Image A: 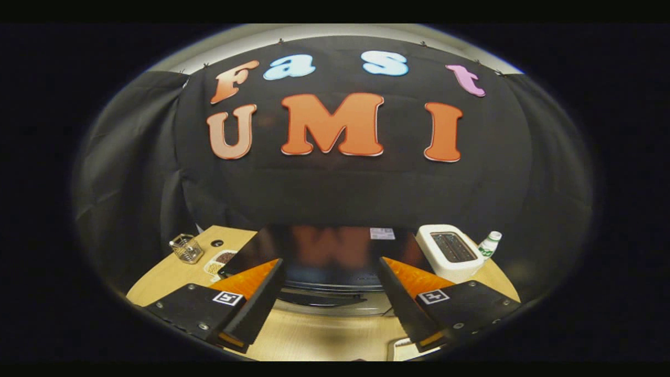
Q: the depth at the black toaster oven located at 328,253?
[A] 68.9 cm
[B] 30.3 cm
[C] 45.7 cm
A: B
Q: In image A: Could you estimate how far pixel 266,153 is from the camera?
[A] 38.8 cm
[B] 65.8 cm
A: B
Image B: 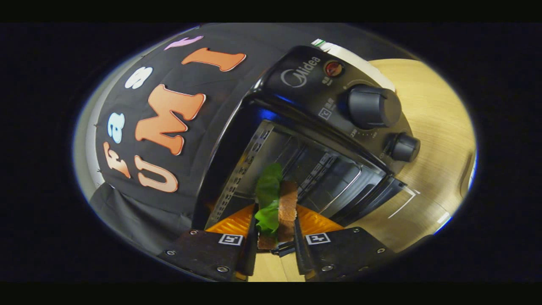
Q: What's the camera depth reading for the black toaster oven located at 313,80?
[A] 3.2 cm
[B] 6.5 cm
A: B
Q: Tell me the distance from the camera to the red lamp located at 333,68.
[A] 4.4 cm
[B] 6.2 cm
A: B
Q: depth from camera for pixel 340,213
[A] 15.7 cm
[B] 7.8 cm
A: A
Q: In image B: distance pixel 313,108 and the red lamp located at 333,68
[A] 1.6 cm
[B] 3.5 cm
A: B
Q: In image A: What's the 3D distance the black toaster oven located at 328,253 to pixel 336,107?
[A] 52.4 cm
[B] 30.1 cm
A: A
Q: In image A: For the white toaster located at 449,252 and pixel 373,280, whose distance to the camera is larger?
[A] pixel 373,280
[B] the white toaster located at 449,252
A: B
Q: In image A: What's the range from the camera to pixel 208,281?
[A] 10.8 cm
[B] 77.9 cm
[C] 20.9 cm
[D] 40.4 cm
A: D
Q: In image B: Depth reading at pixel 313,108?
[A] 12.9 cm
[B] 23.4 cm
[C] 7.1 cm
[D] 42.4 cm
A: C
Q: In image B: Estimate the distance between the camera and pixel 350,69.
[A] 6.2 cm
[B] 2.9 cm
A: A
